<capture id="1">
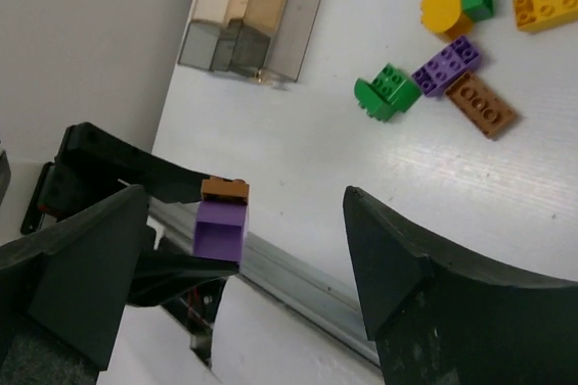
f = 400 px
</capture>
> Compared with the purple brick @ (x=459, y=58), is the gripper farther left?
Yes.
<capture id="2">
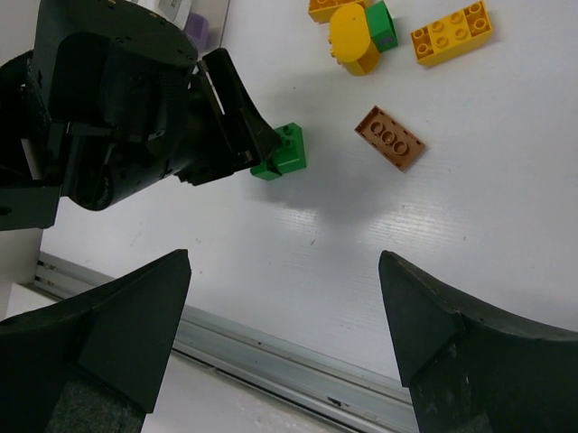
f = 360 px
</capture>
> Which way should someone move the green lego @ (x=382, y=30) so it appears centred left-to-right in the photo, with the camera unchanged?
Left.
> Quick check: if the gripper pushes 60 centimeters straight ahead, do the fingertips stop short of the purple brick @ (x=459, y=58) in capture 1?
No.
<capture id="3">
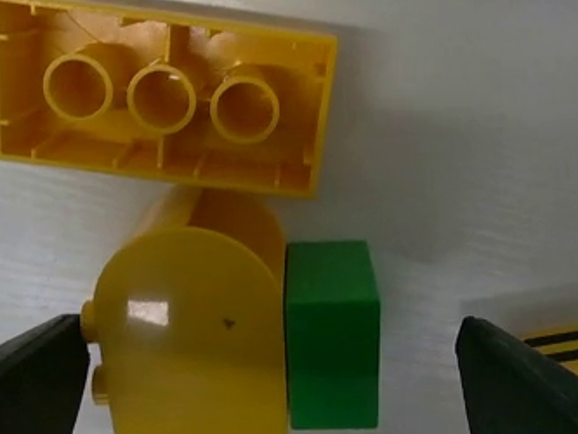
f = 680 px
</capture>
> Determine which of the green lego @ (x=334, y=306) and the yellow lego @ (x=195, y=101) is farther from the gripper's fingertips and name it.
The yellow lego.
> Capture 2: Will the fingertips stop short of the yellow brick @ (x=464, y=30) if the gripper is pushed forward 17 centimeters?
Yes.
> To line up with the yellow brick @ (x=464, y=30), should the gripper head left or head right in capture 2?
Right.
